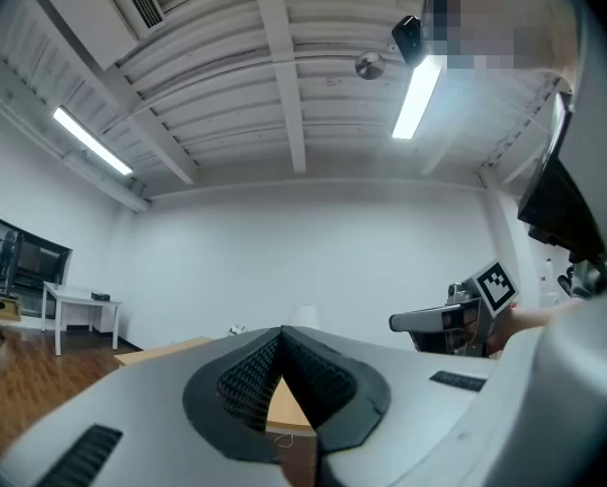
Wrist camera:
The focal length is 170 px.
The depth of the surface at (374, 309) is 1526 millimeters.
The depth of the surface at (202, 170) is 1984 millimeters.
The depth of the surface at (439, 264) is 1574 millimeters.
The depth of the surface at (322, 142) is 1699 millimeters.
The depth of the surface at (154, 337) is 1554 millimeters.
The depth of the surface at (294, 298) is 1609 millimeters.
